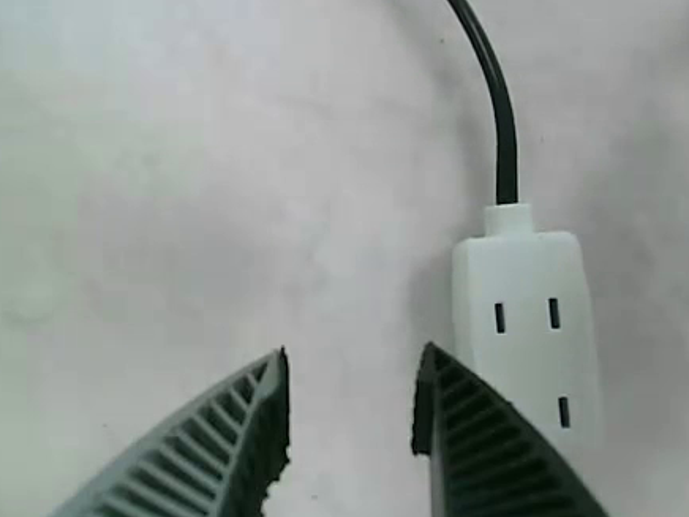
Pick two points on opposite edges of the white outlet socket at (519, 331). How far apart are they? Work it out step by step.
True size ≈ 3.0 cm
Edges: (455, 339), (593, 323)
Size in pixels = √((593 − 455)² + (339 − 323)²) = 139 px
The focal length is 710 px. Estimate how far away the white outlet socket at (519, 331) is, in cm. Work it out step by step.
Distance = focal length × true size / size in pixels = 710 × 3.0 / 139 = 15.3 cm
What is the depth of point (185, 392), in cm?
18.3
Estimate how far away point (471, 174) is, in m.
0.177
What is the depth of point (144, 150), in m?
0.184
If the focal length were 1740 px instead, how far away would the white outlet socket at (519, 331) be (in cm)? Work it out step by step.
Distance = focal length × true size / size in pixels = 1740 × 3.0 / 139 = 37.6 cm
